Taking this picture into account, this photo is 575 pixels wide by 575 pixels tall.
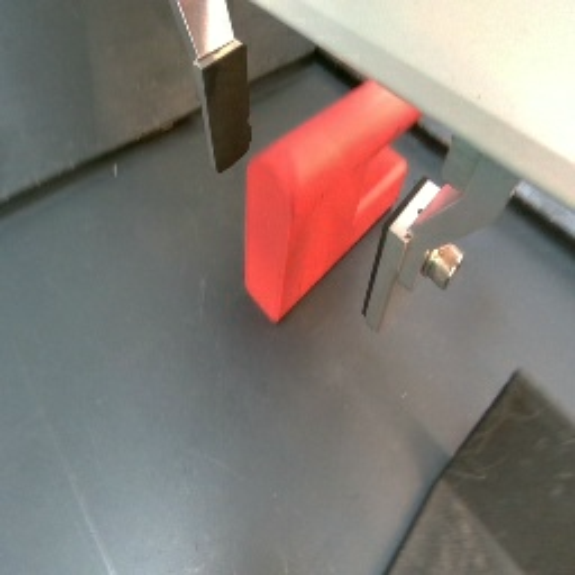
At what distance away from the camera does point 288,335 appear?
162mm

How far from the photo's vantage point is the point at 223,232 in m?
0.190

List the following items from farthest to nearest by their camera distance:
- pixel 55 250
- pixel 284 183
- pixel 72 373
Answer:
1. pixel 55 250
2. pixel 72 373
3. pixel 284 183

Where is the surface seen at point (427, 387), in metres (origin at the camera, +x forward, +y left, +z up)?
(0.156, -0.066, -0.034)

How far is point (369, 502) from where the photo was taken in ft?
0.430

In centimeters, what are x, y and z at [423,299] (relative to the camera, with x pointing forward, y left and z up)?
(18.0, -7.4, -0.5)

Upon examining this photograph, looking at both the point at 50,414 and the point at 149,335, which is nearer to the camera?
the point at 50,414

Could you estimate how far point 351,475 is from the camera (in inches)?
5.33

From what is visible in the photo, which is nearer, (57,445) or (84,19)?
(57,445)

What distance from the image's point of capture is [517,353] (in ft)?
0.557

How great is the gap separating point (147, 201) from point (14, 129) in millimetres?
67

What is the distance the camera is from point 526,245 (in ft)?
0.681

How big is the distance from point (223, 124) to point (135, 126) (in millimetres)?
95

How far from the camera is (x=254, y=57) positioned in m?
0.250

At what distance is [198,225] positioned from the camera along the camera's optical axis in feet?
0.623

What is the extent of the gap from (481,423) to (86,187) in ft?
0.690

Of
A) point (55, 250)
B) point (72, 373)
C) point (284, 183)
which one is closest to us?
point (284, 183)

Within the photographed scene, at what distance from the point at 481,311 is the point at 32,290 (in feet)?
0.723

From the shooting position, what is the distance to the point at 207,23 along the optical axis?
0.123 metres

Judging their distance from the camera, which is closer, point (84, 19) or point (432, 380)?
point (432, 380)

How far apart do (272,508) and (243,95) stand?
119 mm

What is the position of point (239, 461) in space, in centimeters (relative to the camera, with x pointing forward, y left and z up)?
(13.4, 1.6, -5.0)

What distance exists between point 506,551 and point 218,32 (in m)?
0.170
